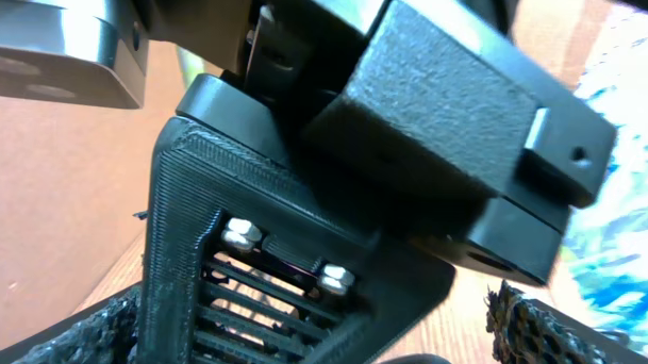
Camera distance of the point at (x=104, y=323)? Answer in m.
0.074
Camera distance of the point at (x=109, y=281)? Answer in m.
0.599
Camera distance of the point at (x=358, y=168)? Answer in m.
0.062
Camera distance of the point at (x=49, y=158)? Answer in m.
0.489
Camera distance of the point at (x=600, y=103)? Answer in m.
0.709
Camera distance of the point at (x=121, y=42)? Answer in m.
0.075
